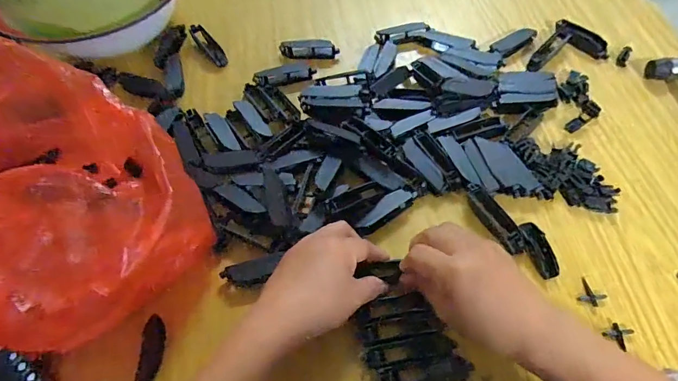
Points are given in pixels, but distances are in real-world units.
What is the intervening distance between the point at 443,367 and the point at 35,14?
0.558 m

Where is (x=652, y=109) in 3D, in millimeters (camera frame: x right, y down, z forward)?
(353, -91, 464)

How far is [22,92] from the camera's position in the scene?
364 millimetres

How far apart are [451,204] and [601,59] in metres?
0.293

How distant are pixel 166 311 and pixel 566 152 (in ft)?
1.368

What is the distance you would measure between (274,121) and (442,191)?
0.646 ft

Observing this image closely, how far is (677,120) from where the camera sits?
45.3 centimetres

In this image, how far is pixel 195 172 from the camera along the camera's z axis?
1.370 feet

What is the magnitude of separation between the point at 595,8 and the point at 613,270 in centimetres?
37.9

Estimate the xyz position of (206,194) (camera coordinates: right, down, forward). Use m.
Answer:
(-0.129, 0.004, 0.402)

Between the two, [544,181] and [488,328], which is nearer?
[488,328]

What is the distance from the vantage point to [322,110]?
45.1cm

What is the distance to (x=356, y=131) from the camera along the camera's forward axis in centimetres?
42.0

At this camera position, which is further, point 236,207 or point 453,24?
point 453,24

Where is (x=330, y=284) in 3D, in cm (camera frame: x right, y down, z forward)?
(-0.6, 6.7, 29.4)

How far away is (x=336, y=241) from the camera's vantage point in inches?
12.68

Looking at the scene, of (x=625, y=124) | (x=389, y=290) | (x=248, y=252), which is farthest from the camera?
(x=625, y=124)

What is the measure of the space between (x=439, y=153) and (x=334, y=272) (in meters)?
0.189

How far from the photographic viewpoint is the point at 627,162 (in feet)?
1.402

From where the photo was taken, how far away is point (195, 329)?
0.367 metres

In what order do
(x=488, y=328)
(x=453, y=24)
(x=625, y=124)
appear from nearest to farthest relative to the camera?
(x=488, y=328)
(x=625, y=124)
(x=453, y=24)

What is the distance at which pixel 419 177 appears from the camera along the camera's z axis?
0.411m
